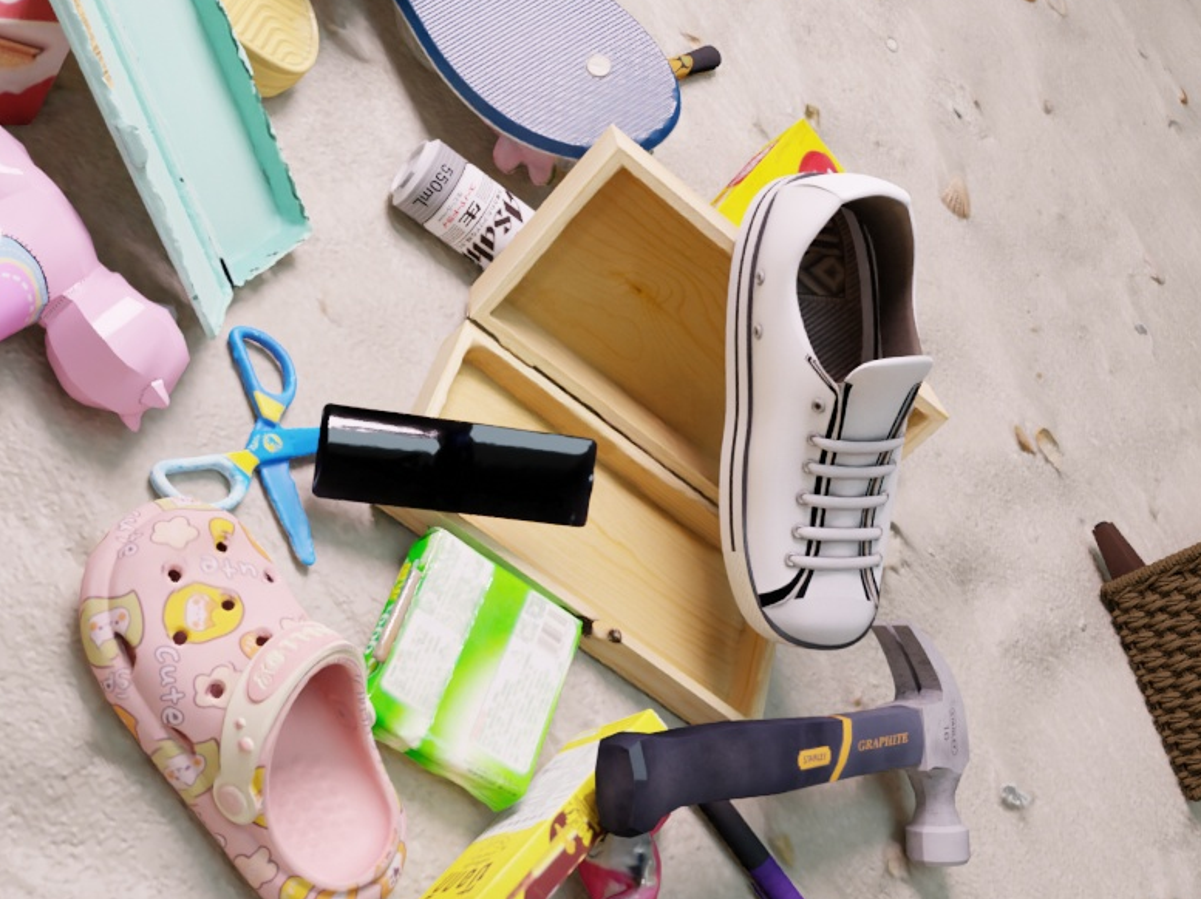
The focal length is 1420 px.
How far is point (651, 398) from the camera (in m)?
0.718
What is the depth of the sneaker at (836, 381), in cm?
70.5
